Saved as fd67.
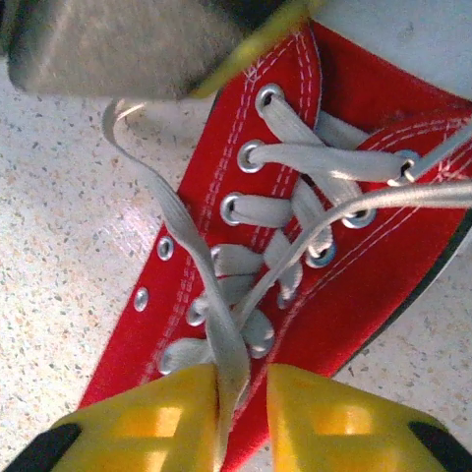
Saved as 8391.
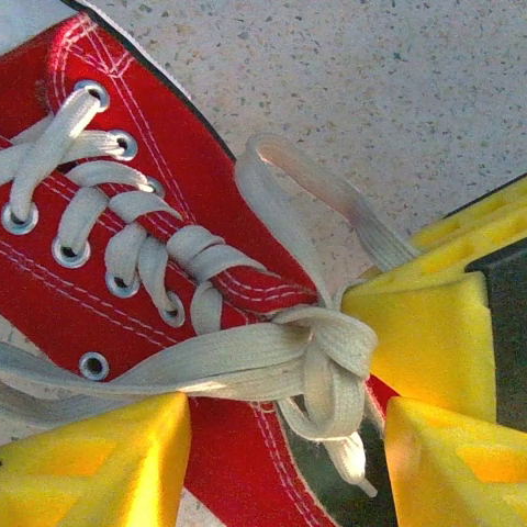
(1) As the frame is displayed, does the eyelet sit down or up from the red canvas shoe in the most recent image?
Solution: down
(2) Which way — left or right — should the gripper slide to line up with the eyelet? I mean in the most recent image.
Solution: left
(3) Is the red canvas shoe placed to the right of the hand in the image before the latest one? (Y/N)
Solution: Y.
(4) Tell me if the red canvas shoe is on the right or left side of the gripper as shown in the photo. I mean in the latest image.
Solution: left
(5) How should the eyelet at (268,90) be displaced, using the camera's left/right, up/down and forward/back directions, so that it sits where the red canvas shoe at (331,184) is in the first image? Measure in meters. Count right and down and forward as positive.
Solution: (0.016, 0.027, -0.004)
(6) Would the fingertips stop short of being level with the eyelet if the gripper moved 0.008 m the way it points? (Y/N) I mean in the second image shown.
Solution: Y.
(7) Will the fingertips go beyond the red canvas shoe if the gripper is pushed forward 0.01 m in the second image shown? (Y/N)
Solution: N.
